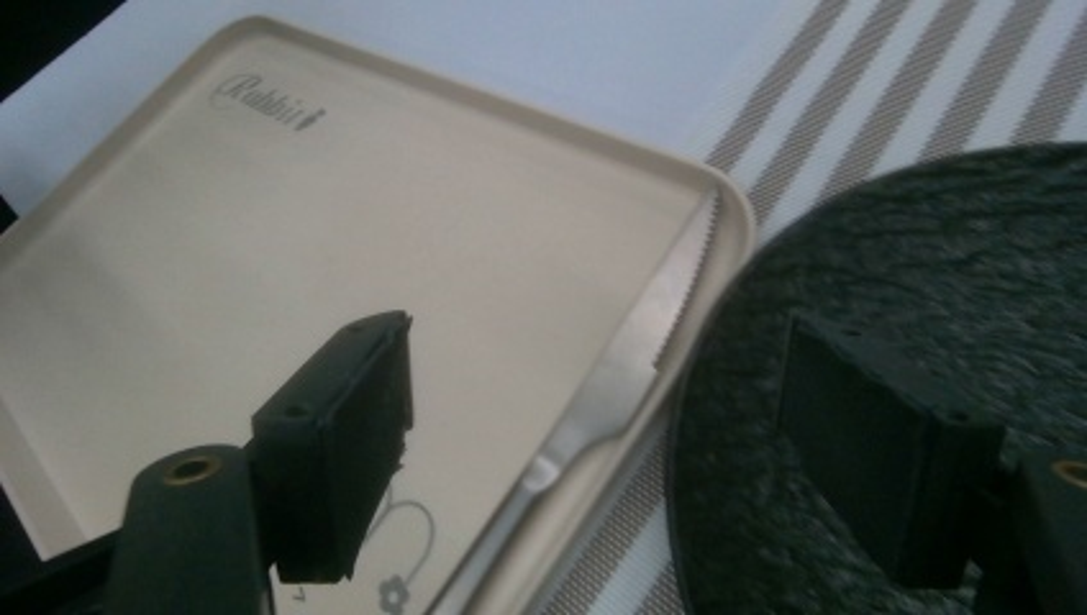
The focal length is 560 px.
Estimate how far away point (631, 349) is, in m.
0.19
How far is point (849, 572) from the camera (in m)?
0.14
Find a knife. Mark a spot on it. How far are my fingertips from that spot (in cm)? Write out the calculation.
Where the fingertips would meet: at (586, 340), depth ≈ 11.2 cm
Knife: at (606, 403), depth ≈ 18.6 cm
Ahead = object depth − fingertip depth = 18.6 − 11.2 = 7.4 cm
Right of the fingertips ≈ 1.2 cm
Down from the fingertips ≈ 2.6 cm
Total distance = √(ahead² + right² + down²) = √(7.4² + 1.2² + 2.6²) = 7.9 cm
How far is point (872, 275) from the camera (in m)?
0.17
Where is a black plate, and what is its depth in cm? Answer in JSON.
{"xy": [937, 260], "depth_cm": 17.1}
